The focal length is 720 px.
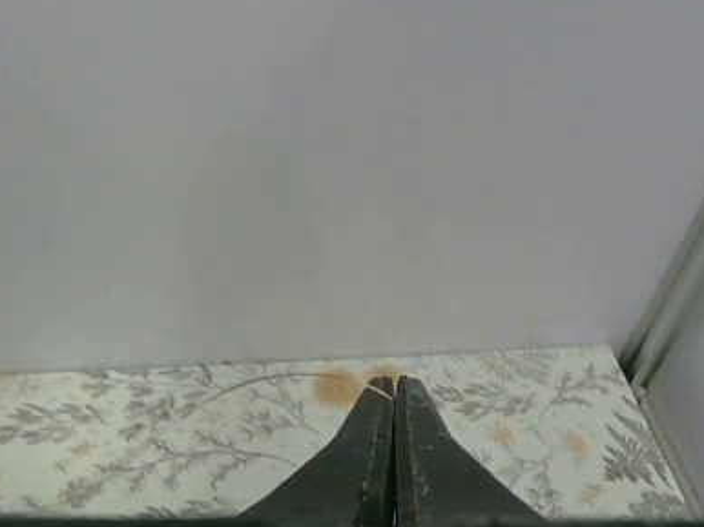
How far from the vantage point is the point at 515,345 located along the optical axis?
0.619 m

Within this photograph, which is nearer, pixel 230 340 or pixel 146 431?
pixel 146 431

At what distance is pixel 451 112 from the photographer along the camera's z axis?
1.472ft

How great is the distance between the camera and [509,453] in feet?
1.765

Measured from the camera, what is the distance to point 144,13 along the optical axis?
0.386 m

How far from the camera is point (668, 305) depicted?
1.904 ft

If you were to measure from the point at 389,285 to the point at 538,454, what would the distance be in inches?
6.91

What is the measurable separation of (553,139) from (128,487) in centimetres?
37.3

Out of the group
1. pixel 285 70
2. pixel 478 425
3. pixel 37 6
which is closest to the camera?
pixel 37 6

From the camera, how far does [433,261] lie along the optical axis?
535mm

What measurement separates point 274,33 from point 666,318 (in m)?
0.396

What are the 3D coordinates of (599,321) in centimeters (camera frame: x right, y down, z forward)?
(21.7, 5.1, 61.1)

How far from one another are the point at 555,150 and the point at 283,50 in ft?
0.632

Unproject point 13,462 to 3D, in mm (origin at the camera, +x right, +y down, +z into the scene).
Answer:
(-234, 138, 501)

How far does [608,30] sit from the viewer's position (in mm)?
422

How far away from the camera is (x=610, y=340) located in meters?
0.630

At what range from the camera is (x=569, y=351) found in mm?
625

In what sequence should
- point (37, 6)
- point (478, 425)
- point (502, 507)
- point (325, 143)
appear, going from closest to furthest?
1. point (502, 507)
2. point (37, 6)
3. point (325, 143)
4. point (478, 425)

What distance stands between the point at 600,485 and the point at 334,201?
292 millimetres

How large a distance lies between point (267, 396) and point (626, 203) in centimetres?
31.0

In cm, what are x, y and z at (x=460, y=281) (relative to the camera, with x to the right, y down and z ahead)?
(8.5, 1.5, 55.4)

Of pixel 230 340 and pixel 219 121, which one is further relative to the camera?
pixel 230 340

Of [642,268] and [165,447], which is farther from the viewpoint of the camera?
[642,268]
